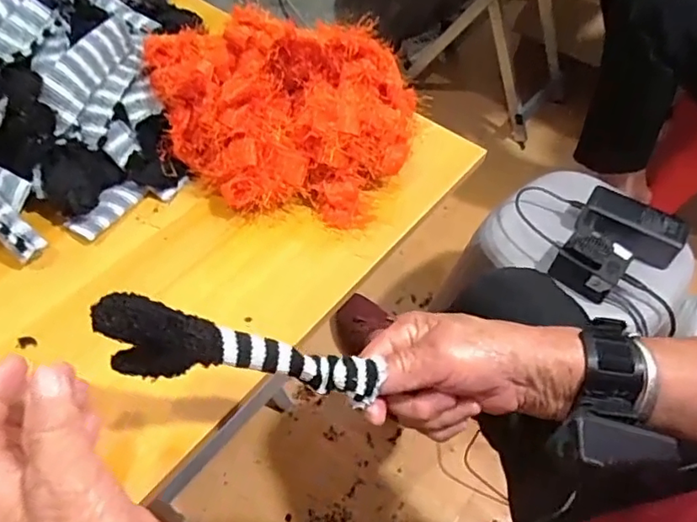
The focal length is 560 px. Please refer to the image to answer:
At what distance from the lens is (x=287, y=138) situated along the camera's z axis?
0.46m

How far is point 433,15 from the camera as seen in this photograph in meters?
1.38

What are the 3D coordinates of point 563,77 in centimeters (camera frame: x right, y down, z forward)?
(51.5, -43.9, 133.5)

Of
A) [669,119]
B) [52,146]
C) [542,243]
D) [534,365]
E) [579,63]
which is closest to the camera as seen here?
[534,365]

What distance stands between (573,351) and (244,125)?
30.7cm

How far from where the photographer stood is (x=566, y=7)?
1.27 meters

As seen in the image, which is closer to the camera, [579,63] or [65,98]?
[65,98]

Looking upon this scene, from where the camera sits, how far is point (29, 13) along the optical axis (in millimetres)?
454

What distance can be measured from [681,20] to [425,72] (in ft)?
2.29

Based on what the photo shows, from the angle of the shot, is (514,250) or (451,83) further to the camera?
(451,83)

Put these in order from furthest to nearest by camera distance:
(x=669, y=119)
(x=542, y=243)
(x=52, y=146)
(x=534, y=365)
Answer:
1. (x=669, y=119)
2. (x=542, y=243)
3. (x=52, y=146)
4. (x=534, y=365)

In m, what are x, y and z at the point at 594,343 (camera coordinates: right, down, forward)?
(0.150, 0.050, 0.339)

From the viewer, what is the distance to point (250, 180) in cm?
46.5

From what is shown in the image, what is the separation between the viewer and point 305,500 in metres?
0.80

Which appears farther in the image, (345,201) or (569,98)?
(569,98)

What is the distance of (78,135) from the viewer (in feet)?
1.50

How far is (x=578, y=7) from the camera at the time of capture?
1253mm

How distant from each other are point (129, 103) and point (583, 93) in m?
1.21

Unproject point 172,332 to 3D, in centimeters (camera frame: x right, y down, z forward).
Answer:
(-9.4, 3.8, 29.9)

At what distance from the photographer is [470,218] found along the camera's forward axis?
1.17m

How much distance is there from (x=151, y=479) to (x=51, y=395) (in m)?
0.56

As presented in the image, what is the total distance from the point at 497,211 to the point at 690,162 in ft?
1.39

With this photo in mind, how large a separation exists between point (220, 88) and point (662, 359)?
15.04 inches
